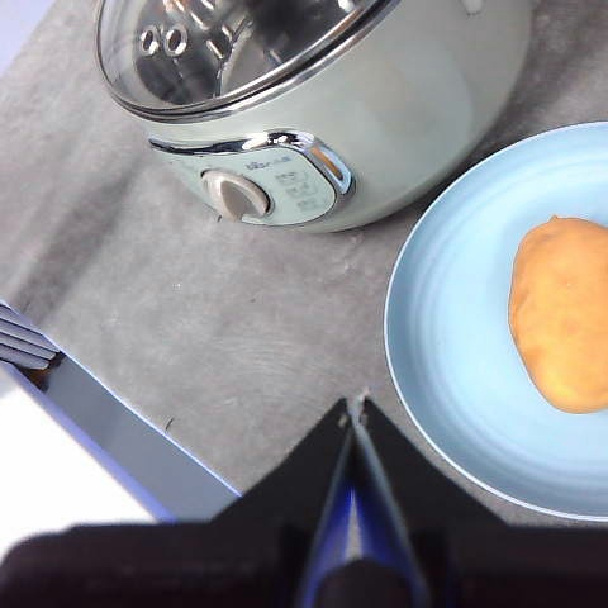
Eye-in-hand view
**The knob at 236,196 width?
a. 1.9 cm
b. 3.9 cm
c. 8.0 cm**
b

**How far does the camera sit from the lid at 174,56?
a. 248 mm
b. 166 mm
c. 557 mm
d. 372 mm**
d

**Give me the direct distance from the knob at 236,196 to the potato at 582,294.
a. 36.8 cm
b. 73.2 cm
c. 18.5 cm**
c

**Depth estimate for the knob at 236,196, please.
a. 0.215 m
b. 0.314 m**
b

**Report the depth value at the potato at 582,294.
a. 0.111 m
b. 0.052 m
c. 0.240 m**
c

